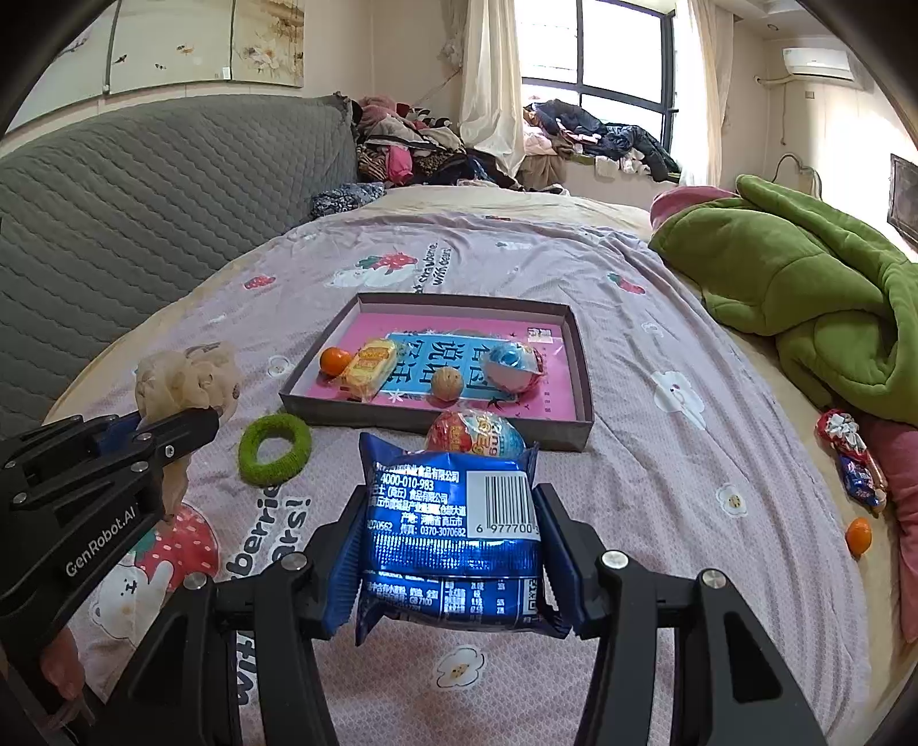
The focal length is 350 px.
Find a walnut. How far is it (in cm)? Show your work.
Position in the image: (446, 384)
Edges: (447, 366), (447, 401)
Apparent size = 401 − 366 = 35 px
True size ≈ 3.4 cm
Depth = focal length × true size ÷ apparent size = 350 × 3.4 ÷ 35 = 34.0 cm
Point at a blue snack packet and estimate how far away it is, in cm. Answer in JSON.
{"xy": [454, 517], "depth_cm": 9.5}
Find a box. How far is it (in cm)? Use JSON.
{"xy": [580, 366], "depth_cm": 36.4}
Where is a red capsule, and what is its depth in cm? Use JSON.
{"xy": [475, 434], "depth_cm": 25.3}
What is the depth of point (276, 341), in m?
0.436
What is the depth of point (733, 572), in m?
0.184
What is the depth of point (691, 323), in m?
0.464
